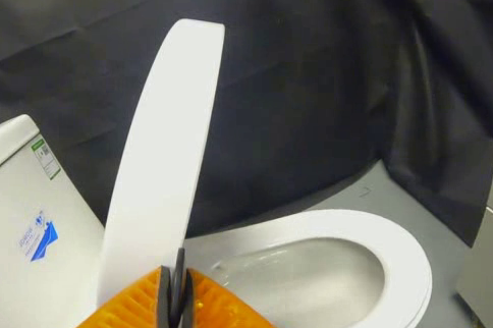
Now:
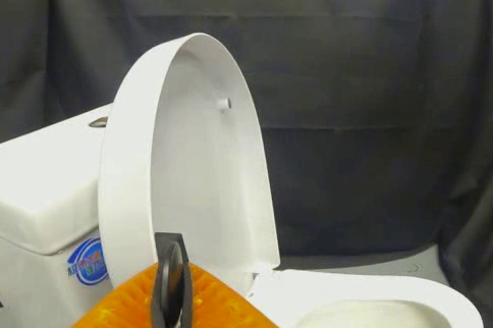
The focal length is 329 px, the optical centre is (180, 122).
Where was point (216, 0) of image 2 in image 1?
[56, 20]
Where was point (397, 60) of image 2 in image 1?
[244, 8]
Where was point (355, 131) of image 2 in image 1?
[234, 88]
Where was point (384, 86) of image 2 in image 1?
[241, 36]
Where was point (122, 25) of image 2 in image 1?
out of view
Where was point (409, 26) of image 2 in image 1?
out of view
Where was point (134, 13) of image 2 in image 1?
out of view
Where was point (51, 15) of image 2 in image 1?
out of view
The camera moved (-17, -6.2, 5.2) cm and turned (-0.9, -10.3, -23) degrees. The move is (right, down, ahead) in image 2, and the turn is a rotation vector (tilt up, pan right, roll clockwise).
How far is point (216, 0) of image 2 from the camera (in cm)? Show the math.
In image 1: (56, 20)
Lens distortion: too large to triangulate
Estimated depth ≈ 97.6 cm
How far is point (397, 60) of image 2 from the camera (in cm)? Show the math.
In image 1: (244, 8)
Lens distortion: too large to triangulate
Estimated depth ≈ 87.7 cm
